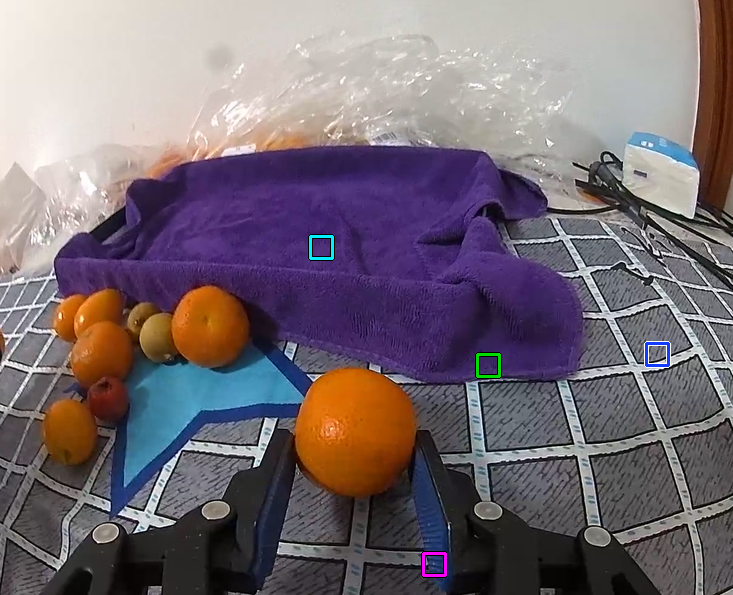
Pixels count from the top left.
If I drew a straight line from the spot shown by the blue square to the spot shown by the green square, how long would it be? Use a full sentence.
distance from the spot shown by the blue square to the spot shown by the green square is roughly 9.6 centimeters

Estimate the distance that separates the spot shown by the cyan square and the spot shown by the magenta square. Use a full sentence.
The distance of the spot shown by the cyan square from the spot shown by the magenta square is about 20.8 centimeters.

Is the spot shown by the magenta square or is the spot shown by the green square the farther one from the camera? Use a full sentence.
Of the spot shown by the magenta square and the spot shown by the green square, the more remote from the camera is the spot shown by the green square.

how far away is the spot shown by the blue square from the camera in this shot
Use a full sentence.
The spot shown by the blue square sits 14.6 centimeters from the camera.

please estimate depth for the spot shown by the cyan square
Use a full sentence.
Relative to the camera, the spot shown by the cyan square sits at a depth of 24.7 centimeters.

